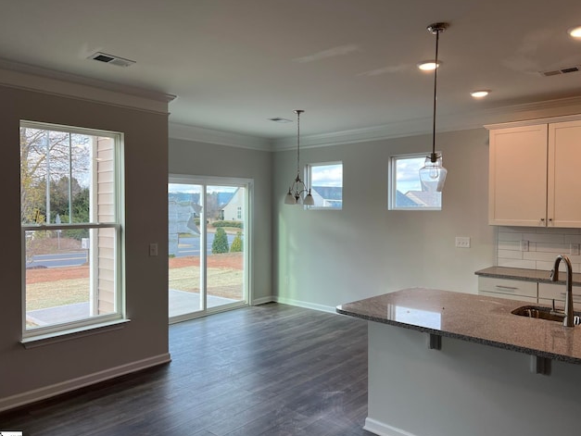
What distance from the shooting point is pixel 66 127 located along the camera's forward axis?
11.7 ft

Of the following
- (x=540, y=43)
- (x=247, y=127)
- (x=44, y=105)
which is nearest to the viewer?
(x=540, y=43)

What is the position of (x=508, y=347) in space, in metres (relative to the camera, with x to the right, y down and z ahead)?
(1.02, 0.61, 2.01)

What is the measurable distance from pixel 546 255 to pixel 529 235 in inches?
9.9

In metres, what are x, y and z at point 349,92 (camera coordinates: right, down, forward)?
(0.54, -1.15, 3.90)

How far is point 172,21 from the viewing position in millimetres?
2421

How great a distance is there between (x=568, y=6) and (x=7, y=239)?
3885 mm

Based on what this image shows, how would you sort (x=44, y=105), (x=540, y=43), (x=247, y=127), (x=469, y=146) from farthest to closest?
(x=247, y=127) → (x=469, y=146) → (x=44, y=105) → (x=540, y=43)

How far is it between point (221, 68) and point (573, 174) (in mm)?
3218

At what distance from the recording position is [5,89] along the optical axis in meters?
3.18

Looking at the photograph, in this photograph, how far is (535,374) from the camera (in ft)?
7.39

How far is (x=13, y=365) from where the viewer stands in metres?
3.23

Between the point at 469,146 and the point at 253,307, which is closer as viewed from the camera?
the point at 469,146

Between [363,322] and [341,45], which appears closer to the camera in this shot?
[341,45]

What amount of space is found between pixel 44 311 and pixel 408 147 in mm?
4264

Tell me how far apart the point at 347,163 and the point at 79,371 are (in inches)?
159

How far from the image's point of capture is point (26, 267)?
11.2ft

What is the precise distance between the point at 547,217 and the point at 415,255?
5.32 feet

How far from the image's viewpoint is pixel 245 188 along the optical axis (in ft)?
21.6

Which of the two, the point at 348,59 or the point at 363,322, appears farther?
the point at 363,322

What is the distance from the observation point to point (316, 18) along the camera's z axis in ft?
7.78

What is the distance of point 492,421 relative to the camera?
7.87 ft

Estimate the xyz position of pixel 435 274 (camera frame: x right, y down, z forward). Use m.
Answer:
(1.75, 0.68, 5.13)
